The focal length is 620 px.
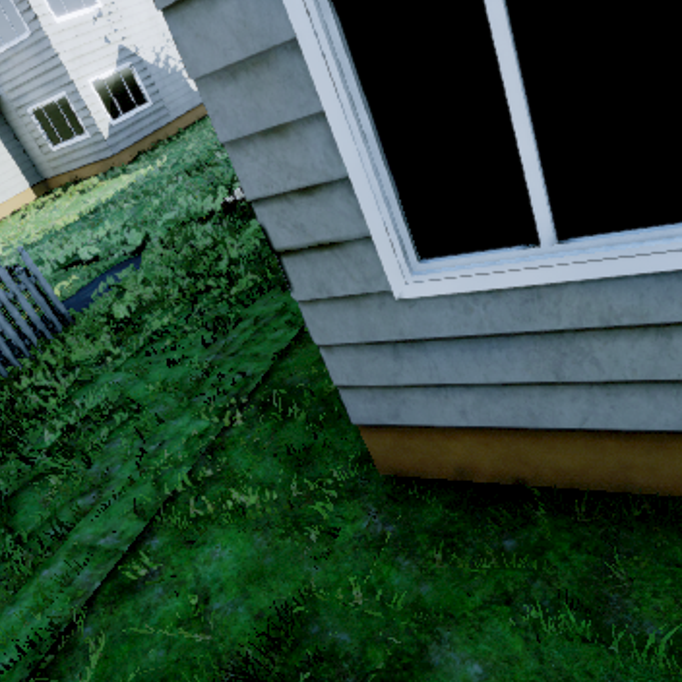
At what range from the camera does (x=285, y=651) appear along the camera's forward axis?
2.73 metres

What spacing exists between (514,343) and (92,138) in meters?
19.4

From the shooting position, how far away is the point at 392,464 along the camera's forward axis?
3.28m

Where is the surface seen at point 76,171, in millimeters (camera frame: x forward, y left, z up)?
(20081, 8637, 5498)

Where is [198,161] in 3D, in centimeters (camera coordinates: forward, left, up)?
(1451, 335, 418)

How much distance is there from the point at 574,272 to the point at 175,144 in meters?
18.8

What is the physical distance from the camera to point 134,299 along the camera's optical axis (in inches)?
302

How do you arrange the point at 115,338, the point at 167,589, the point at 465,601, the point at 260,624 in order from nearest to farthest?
the point at 465,601
the point at 260,624
the point at 167,589
the point at 115,338

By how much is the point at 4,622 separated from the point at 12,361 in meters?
4.55

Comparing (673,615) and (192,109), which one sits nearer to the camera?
(673,615)

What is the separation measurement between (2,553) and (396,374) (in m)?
3.07

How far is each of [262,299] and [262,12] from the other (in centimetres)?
424

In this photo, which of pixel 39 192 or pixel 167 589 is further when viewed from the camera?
pixel 39 192

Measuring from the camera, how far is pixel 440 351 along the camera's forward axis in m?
2.66

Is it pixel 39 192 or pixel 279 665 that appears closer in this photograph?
pixel 279 665

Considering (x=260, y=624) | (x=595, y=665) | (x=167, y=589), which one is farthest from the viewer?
(x=167, y=589)

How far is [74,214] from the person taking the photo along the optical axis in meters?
14.8

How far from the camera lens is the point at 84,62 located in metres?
18.2

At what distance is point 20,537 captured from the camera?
421cm

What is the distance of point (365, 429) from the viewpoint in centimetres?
320

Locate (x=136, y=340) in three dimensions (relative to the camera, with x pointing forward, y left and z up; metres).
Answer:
(6.56, 2.19, 0.00)

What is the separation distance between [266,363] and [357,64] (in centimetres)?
320

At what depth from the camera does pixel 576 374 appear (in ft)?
7.98
